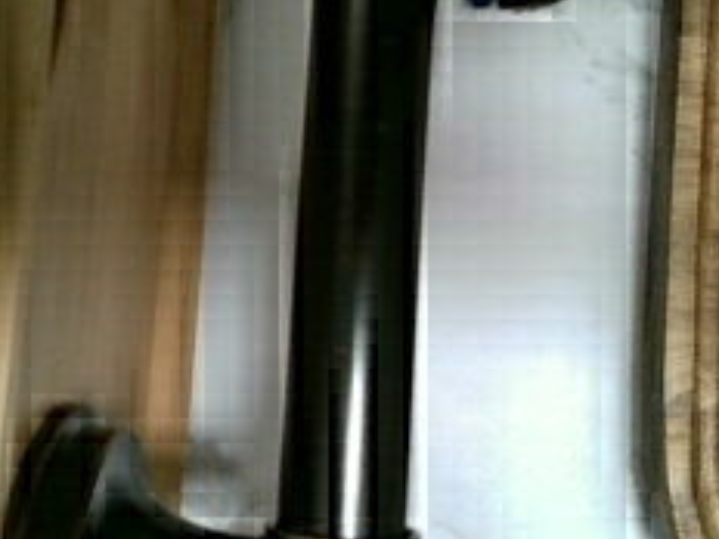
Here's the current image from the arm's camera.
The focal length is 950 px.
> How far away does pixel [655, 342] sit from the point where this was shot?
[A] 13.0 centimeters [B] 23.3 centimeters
B
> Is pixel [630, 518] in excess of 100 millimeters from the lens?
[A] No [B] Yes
B
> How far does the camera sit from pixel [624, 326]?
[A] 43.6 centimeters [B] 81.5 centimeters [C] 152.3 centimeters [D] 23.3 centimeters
D
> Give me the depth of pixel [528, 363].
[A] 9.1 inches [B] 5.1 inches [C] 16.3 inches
A
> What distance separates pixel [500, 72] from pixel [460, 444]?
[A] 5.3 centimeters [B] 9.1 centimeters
B
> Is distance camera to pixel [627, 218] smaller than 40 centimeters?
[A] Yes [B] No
A
